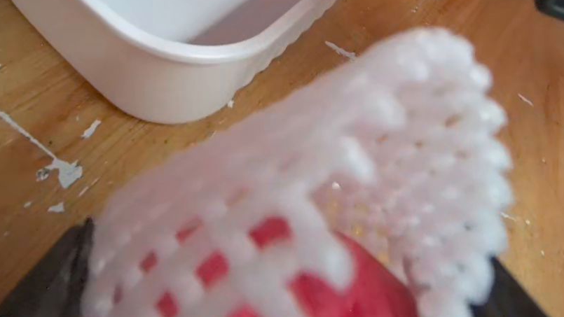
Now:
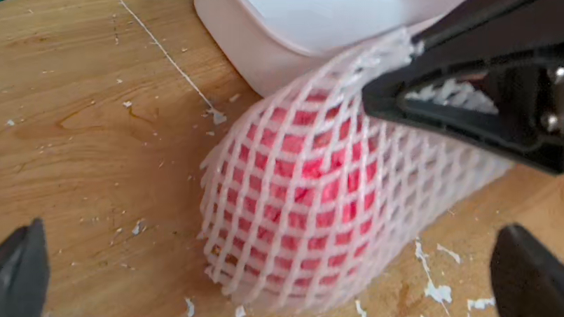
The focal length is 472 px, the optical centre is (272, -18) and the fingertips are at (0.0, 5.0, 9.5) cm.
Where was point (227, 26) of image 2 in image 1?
[58, 21]
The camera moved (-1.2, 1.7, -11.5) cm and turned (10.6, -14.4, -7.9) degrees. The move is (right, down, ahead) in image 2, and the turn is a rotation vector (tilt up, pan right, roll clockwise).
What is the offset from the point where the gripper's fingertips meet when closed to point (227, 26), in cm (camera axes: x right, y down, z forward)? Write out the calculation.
In image 1: (58, 21)
Lens distortion: small
With the camera's turn undone = (58, 21) rotated by (-10.6, 14.4, 7.9) degrees = (176, 84)
Disparity in y = 84 - 26 = 58 px
Pixels from centre = 84 - (-18) = 102 px
Depth = (focal length * move down - pixels from centre * move ahead) / disparity = (472 * 1.7 - 102 * (-11.5)) / 58 = (802.4 - (-1173)) / 58 = 1975.4 / 58 = 34.1 cm
Right of the camera ≈ -3.3 cm
Down from the camera ≈ 3.0 cm
From the fingertips = (right, down, depth) - fingertips = (-3.3, 3.0, 34.1) - (0.0, 5.0, 9.5) = (-3.3, -2.0, 24.6) cm
Between the fingers? no
